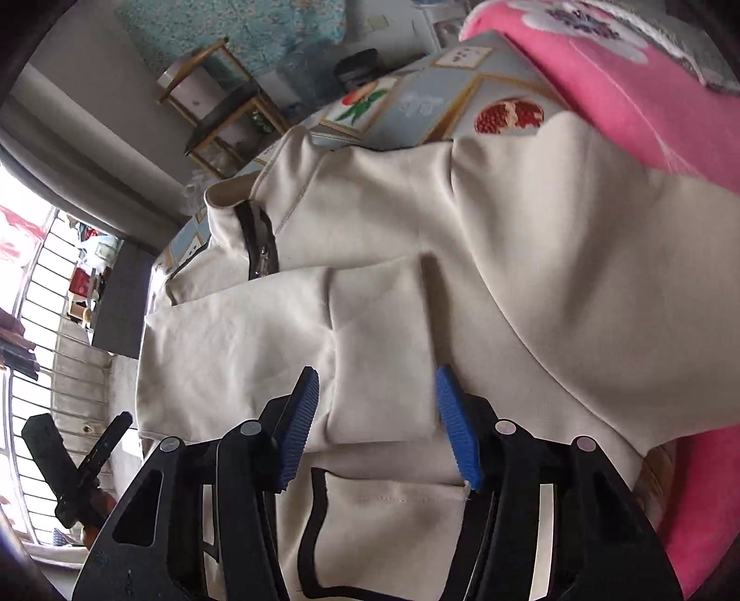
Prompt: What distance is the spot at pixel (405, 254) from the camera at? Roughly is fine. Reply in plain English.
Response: The spot at pixel (405, 254) has a depth from the camera of 17 cm.

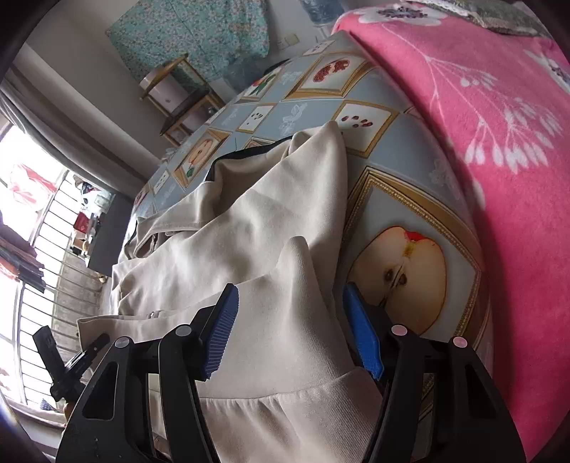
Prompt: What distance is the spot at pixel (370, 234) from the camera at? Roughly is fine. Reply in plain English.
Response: The spot at pixel (370, 234) has a depth from the camera of 14 cm.

